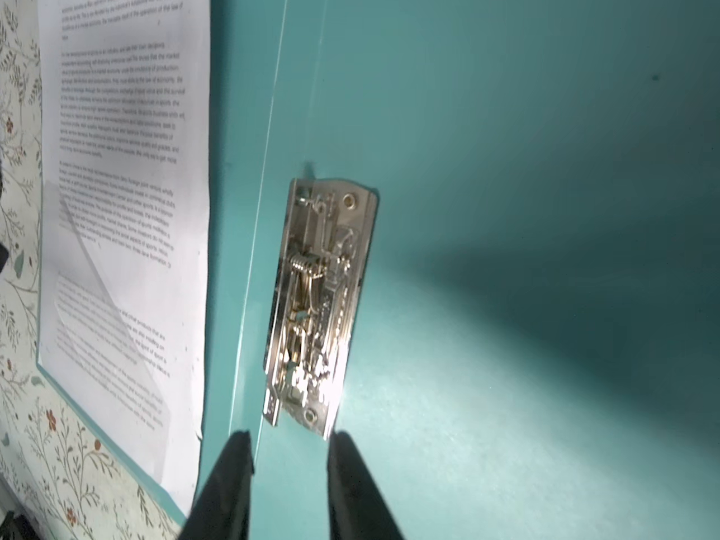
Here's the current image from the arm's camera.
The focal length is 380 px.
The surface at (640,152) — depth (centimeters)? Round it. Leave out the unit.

11

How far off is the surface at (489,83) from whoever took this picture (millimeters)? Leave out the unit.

118

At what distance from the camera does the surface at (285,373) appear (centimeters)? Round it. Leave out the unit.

17

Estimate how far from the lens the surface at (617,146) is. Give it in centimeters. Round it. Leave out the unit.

11

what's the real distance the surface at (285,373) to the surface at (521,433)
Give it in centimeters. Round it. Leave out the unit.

9

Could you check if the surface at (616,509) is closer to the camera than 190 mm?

Yes.

